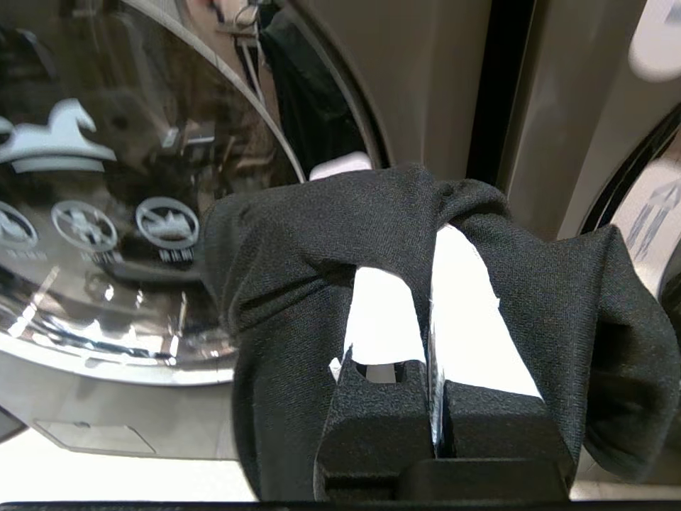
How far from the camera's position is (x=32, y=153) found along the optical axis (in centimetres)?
38.7

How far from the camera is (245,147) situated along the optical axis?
366mm

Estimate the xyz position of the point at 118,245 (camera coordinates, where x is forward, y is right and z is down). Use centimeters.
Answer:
(45.1, -20.5, -1.0)

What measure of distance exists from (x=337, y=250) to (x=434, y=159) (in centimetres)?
25.8

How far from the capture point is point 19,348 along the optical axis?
0.560 metres

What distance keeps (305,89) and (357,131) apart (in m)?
0.048

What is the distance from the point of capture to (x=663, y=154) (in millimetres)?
306

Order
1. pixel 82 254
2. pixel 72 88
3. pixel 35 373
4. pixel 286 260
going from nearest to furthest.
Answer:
pixel 286 260, pixel 72 88, pixel 82 254, pixel 35 373

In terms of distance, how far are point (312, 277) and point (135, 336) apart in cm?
47.4

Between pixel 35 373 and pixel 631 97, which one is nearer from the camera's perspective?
pixel 631 97

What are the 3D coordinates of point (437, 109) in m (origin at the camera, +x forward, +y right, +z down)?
(0.333, 0.071, -0.106)

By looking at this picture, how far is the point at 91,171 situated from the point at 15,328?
25.6 centimetres

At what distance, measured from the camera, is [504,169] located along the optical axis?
14.85 inches

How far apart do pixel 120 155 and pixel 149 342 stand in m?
0.247

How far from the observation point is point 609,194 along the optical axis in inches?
13.24

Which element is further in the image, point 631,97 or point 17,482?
point 17,482

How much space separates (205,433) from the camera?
0.740m

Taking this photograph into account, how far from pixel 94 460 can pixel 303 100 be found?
0.814m

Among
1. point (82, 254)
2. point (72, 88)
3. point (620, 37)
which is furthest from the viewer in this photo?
point (82, 254)

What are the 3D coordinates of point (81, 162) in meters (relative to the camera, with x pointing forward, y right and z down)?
(0.390, -0.206, -0.075)

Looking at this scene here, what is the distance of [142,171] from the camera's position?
15.46 inches

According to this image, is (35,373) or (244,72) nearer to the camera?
(244,72)

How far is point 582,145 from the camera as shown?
31.6cm
